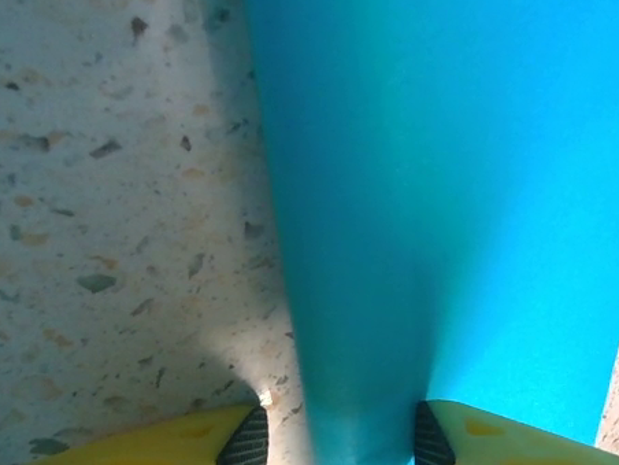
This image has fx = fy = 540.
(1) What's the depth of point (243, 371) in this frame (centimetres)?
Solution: Approx. 8.6cm.
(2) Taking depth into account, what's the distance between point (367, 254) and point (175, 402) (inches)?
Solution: Approx. 1.5in.
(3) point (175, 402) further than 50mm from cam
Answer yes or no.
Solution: Yes.
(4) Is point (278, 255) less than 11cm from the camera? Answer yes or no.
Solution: Yes.
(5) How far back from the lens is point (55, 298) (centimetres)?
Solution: Approx. 6.7cm.
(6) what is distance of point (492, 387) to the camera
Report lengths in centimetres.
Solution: Approx. 11.8cm.
